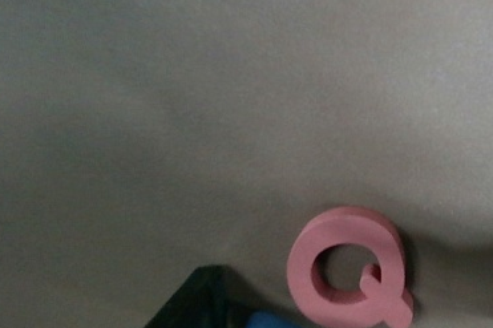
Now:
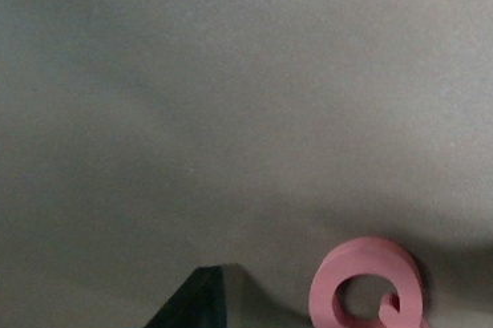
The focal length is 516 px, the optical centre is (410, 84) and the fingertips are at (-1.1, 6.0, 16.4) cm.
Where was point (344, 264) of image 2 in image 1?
[324, 234]
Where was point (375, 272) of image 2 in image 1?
[355, 241]
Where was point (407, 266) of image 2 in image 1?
[389, 236]
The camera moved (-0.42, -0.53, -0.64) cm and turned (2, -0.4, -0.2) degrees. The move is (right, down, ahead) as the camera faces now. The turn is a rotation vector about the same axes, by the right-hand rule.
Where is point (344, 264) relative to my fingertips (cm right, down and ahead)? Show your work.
In image 1: (324, 234)
Lens distortion: small
Without the rotation = (324, 234) rotated by (-2, 0.4, 0.2) degrees = (326, 253)
Shift in x = 326 − 344 = -18 px
Pixels from centre = 326 − 410 = -84 px
Depth = (focal length × move right − pixels from centre × move ahead) ÷ shift = (516 × (-0.42) − (-84) × (-0.64)) ÷ (-18) = (-216.72 − 53.76) ÷ (-18) = -270.48 ÷ (-18) = 15.0 cm
Right of the camera = (x − centre x) × depth ÷ focal length = (344 − 410) × 15.0 ÷ 516 = -1.9 cm
Down from the camera = (y − centre y) × depth ÷ focal length = (264 − 84) × 15.0 ÷ 516 = 5.2 cm
From the fingertips = (right, down, depth) − fingertips = (-1.9, 5.2, 15.0) − (-1.1, 6.0, 16.4) = (-0.8, -0.8, -1.4) cm
Between the fingers? yes
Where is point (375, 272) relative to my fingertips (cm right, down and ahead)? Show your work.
In image 1: (355, 241)
Lens distortion: small
Without the rotation = (355, 241) rotated by (-2, 0.4, 0.2) degrees = (357, 261)
Shift in x = 357 − 375 = -18 px
Pixels from centre = 357 − 410 = -53 px
Depth = (focal length × move right − pixels from centre × move ahead) ÷ shift = (516 × (-0.42) − (-53) × (-0.64)) ÷ (-18) = (-216.72 − 33.92) ÷ (-18) = -250.64 ÷ (-18) = 13.9 cm
Right of the camera = (x − centre x) × depth ÷ focal length = (375 − 410) × 13.9 ÷ 516 = -0.9 cm
Down from the camera = (y − centre y) × depth ÷ focal length = (272 − 84) × 13.9 ÷ 516 = 5.1 cm
From the fingertips = (right, down, depth) − fingertips = (-0.9, 5.1, 13.9) − (-1.1, 6.0, 16.4) = (0.2, -0.9, -2.5) cm
Between the fingers? maybe
